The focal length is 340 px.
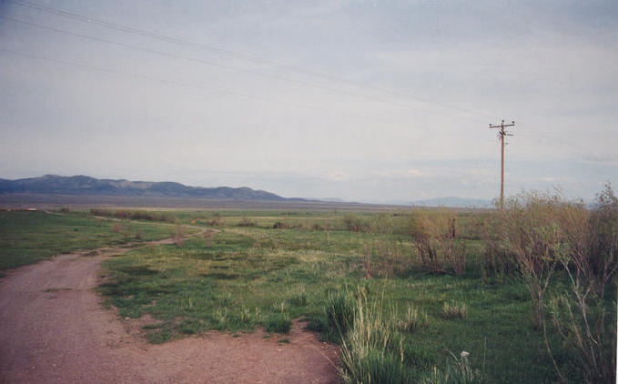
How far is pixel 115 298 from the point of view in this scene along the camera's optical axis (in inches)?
403

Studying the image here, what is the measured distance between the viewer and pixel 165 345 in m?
6.77

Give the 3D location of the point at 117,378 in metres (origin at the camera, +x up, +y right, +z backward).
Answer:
(-2.89, -2.97, -5.32)

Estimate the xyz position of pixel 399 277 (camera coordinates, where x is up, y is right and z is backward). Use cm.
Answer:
(-340, 356, -1354)

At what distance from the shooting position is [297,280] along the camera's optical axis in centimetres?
1352

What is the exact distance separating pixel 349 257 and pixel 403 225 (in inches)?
171

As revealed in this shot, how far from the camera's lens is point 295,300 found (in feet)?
32.5

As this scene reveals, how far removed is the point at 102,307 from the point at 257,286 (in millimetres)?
4937

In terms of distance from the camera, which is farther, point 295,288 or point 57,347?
point 295,288

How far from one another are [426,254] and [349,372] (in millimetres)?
10823

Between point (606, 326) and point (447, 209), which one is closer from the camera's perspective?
point (606, 326)

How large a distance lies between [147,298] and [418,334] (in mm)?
7916

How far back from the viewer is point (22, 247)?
1953cm

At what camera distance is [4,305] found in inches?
351

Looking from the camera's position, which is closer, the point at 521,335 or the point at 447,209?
the point at 521,335

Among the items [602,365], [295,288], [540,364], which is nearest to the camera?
[602,365]

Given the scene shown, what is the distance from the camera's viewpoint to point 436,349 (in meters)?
6.14

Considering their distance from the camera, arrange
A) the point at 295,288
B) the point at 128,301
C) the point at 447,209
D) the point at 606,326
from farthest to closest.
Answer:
the point at 447,209 → the point at 295,288 → the point at 128,301 → the point at 606,326

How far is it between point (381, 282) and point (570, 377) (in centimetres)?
765

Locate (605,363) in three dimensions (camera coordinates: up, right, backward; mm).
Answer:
(-2148, 3715, -4285)

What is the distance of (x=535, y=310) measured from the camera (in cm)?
749

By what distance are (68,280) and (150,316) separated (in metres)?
5.85

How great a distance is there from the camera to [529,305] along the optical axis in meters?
8.52
